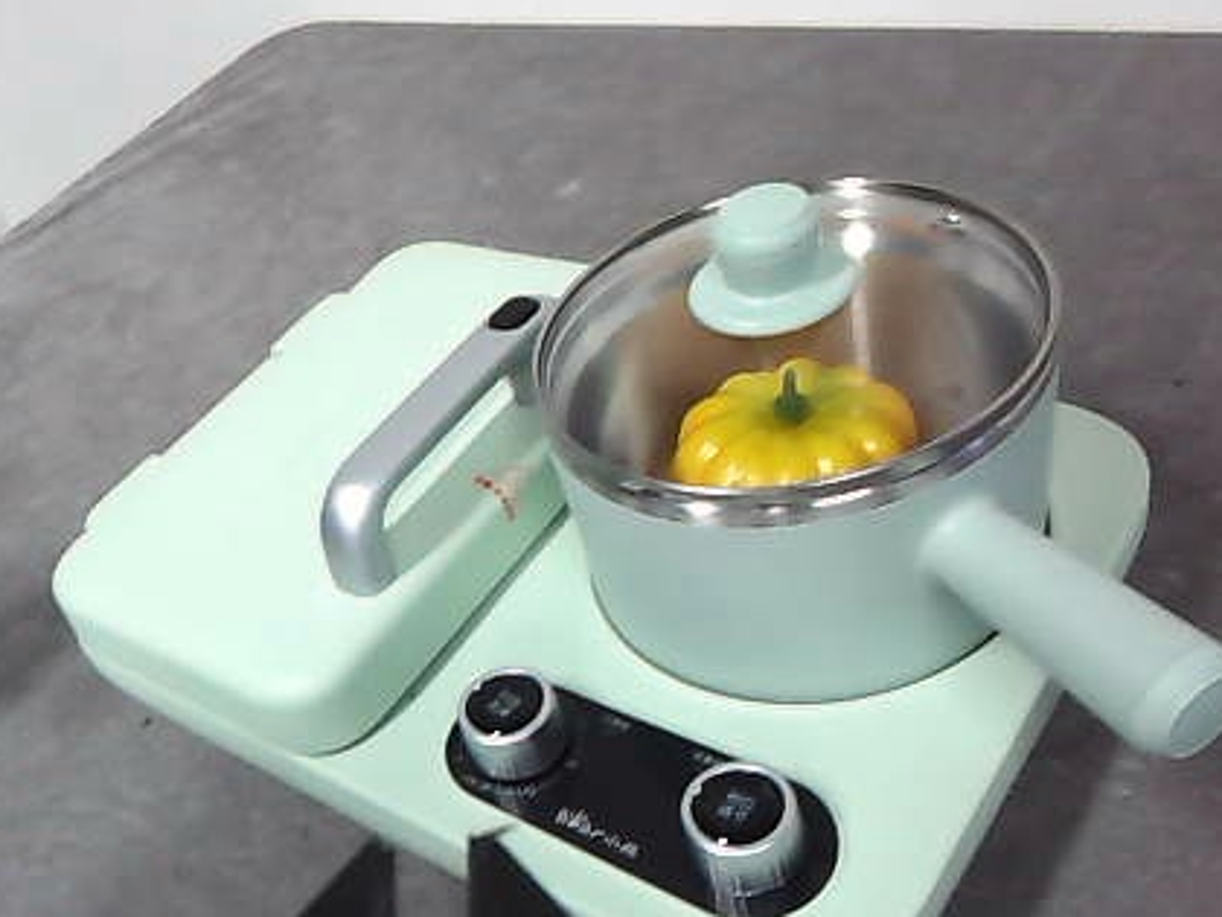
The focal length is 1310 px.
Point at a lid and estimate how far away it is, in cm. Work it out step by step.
Position in the image: (798, 315)
Edges: (539, 376), (1052, 329)
Apparent span = √((1052 - 539)² + (376 - 329)²) = 515 px
Actual span ≈ 15.1 cm
Depth = focal length · actual span / apparent span = 1310 · 15.1 / 515 = 38.4 cm
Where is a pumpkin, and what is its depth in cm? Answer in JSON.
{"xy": [798, 426], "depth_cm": 43.1}
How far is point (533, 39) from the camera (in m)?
0.964
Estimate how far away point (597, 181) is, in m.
0.794
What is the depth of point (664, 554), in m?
0.393
